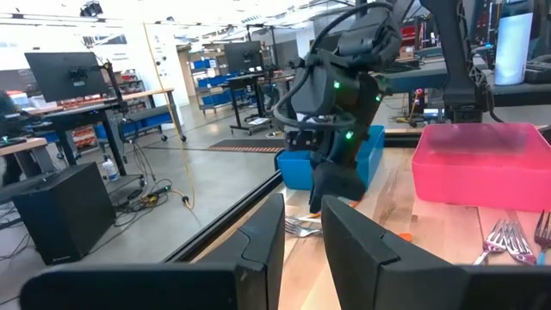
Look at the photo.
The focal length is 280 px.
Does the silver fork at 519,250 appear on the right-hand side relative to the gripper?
yes
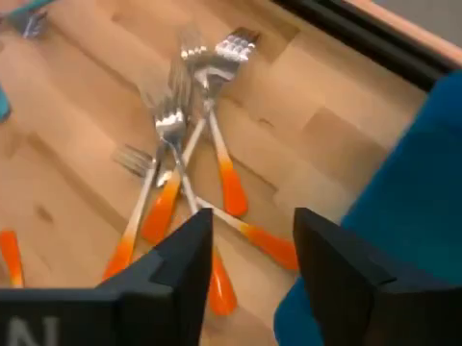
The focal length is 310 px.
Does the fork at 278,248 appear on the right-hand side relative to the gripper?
yes
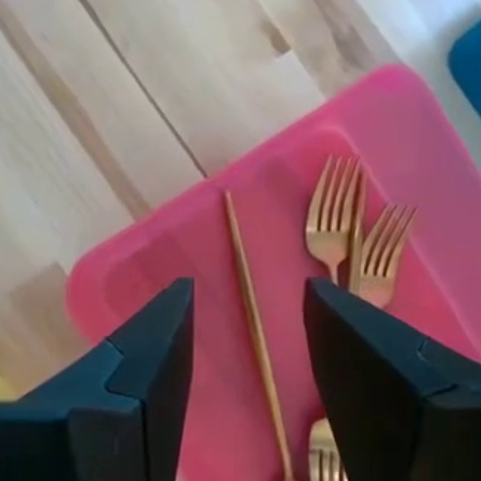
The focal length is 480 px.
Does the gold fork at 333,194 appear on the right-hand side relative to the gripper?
yes
